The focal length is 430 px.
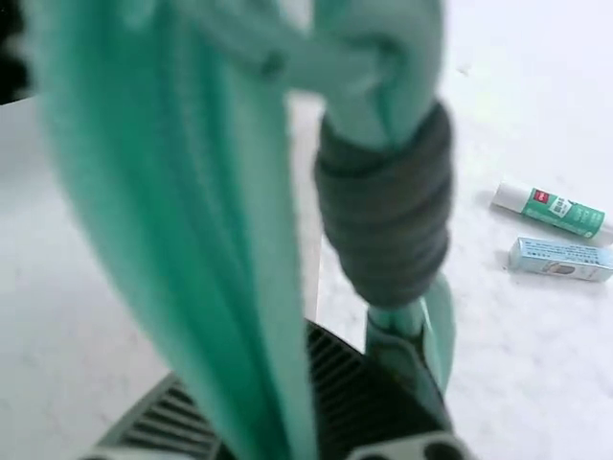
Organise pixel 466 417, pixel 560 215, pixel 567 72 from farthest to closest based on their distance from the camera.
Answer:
1. pixel 567 72
2. pixel 560 215
3. pixel 466 417

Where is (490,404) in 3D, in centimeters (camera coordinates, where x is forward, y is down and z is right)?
(23.1, 9.3, 9.8)

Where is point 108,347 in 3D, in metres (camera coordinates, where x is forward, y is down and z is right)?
(0.254, 0.068, -0.116)

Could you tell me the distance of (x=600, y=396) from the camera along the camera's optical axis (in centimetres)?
23.2

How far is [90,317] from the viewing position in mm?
267

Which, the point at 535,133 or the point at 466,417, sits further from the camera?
the point at 535,133

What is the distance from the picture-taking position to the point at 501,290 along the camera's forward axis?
273 mm

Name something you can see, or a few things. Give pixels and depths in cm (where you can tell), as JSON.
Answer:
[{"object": "pouch", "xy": [192, 192]}, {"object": "small blue box", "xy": [560, 260], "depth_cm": 26.9}]

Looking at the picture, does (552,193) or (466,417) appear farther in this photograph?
(552,193)

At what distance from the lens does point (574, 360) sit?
0.803 feet

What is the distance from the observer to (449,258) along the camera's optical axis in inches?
11.38

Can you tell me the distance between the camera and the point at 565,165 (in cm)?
33.8

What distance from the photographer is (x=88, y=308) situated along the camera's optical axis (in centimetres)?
27.0

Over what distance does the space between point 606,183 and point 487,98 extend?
0.405ft

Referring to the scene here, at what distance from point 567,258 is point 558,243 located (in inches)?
0.43

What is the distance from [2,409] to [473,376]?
25.9 centimetres

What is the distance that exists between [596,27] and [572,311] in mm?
366

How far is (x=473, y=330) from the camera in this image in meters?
0.257
